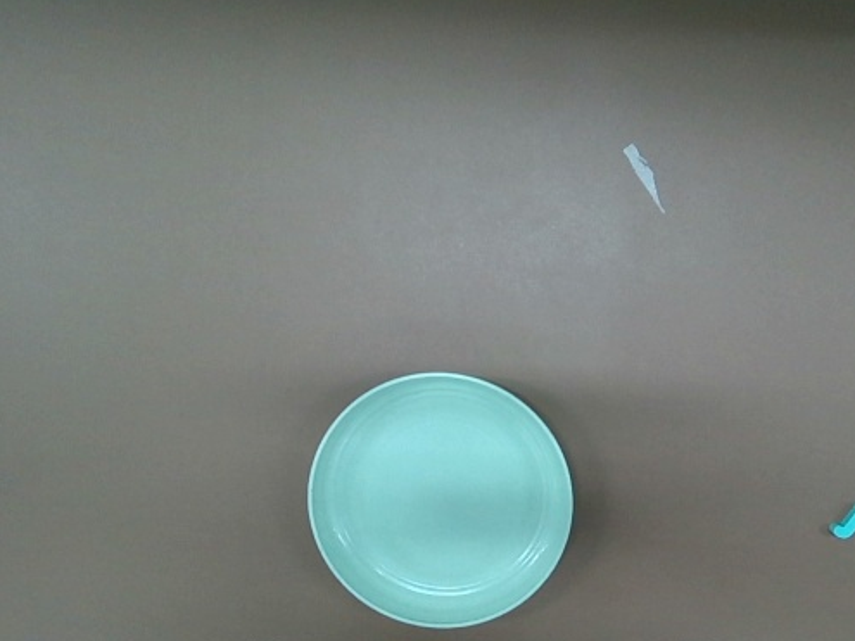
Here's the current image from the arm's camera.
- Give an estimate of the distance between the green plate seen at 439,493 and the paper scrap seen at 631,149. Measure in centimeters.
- approximately 29.3 centimeters
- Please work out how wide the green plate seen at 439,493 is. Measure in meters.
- approximately 0.197 meters
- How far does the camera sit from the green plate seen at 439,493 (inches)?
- approximately 20.4 inches
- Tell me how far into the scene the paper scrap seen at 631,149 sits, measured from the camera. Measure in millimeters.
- approximately 483 millimeters
